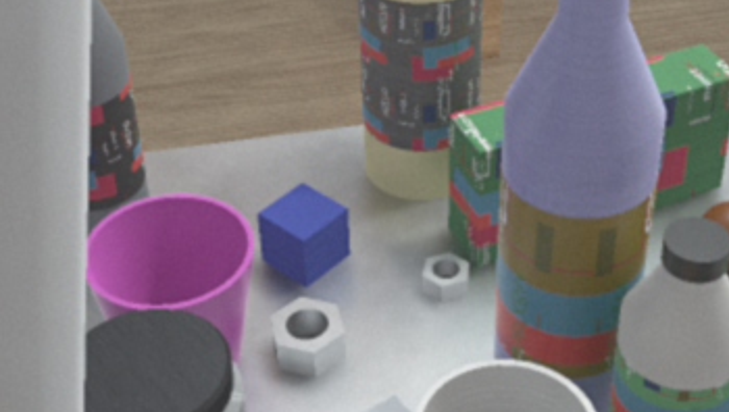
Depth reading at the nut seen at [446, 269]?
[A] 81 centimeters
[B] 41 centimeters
A

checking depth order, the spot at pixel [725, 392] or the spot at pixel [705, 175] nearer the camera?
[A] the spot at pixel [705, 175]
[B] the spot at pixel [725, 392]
B

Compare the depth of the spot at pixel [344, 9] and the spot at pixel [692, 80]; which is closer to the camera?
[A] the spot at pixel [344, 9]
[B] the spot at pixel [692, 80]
B

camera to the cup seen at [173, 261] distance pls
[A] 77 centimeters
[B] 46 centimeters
A

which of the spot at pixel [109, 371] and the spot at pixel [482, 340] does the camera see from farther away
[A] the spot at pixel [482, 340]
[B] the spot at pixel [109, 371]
A

